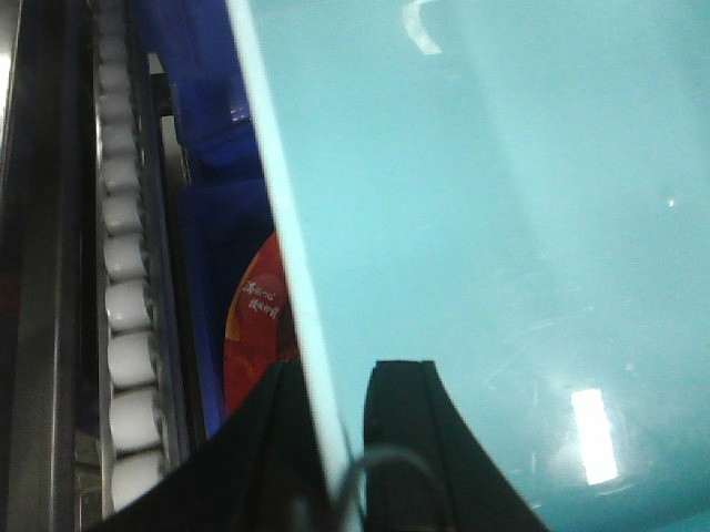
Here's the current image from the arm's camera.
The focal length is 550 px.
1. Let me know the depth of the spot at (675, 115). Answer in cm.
23 cm
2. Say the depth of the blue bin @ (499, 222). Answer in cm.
21 cm
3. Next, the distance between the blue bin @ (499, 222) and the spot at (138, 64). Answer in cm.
40 cm
